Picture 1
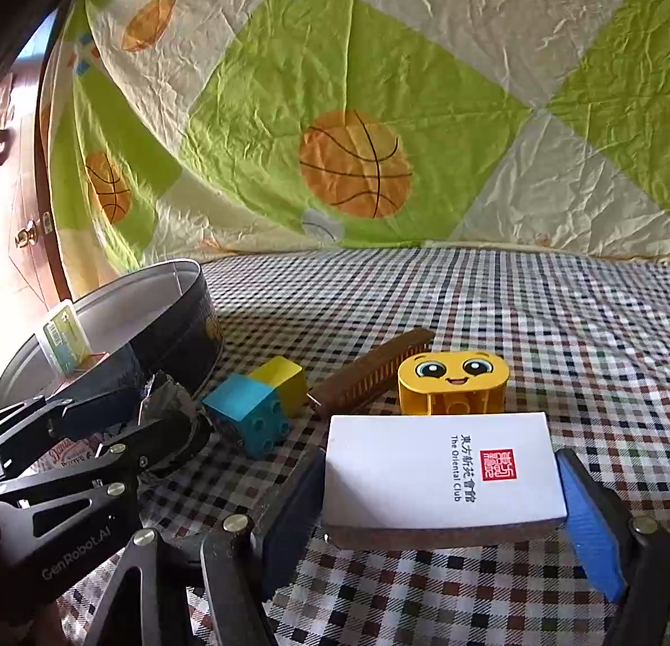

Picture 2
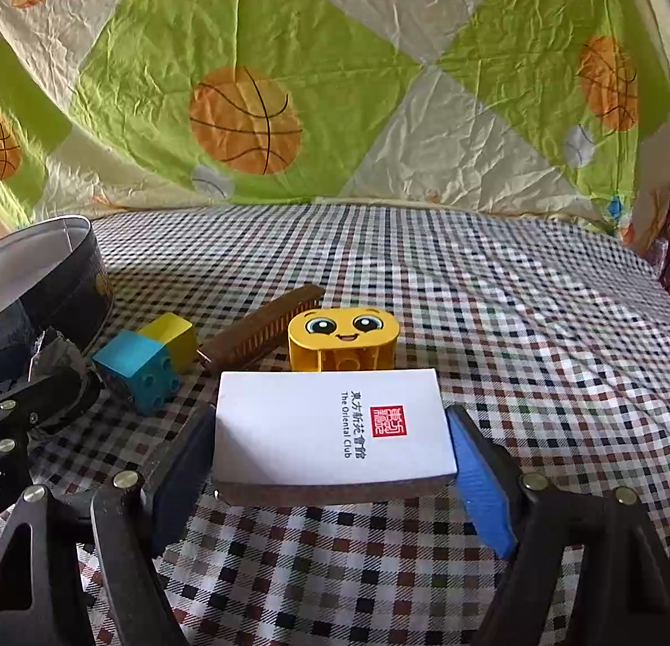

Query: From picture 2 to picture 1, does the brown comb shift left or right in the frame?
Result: right
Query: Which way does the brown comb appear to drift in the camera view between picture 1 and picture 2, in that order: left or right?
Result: left
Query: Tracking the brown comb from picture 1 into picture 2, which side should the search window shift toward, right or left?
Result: left
